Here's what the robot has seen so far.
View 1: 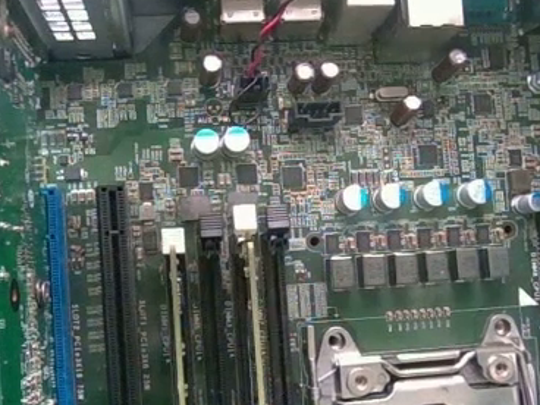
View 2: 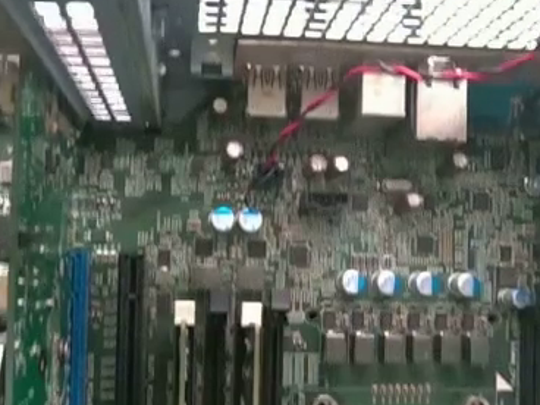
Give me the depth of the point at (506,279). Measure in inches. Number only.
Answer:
8
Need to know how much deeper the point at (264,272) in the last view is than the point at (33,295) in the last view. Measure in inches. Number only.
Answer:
3
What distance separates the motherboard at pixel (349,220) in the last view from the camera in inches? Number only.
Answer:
8
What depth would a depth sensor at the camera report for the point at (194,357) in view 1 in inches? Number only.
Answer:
7
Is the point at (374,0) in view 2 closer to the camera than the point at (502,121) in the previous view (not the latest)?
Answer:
yes
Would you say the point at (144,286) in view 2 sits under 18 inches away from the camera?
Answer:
yes
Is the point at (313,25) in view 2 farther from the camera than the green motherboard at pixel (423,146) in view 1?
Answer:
no
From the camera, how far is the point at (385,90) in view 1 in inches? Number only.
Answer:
8
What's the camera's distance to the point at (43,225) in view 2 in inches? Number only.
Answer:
6
